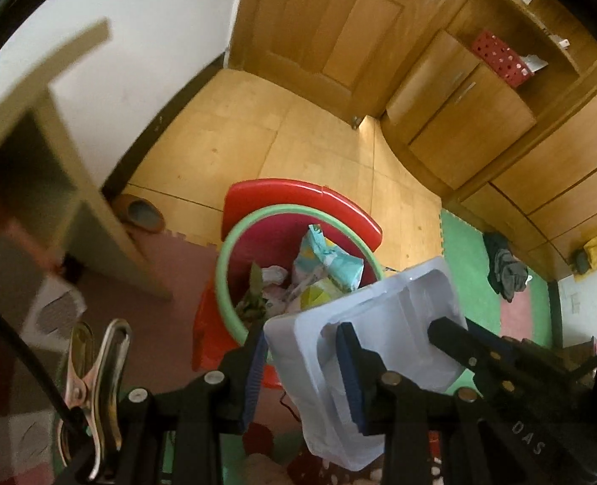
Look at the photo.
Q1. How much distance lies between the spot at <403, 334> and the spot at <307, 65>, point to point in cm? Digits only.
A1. 133.0

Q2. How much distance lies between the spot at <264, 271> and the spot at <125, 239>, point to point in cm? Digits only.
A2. 24.9

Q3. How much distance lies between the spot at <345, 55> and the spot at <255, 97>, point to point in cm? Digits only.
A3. 48.9

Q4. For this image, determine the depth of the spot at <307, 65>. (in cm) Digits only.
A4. 108.5

